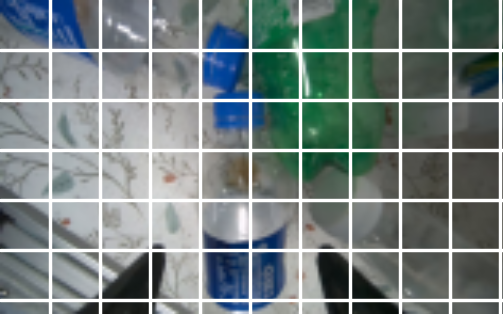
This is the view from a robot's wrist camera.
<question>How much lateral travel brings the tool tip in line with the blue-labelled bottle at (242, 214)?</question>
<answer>Right by 0.1 centimeters.</answer>
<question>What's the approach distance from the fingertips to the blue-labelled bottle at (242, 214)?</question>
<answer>0.6 centimeters.</answer>
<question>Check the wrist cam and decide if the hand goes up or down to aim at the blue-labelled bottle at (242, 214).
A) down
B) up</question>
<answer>B)</answer>
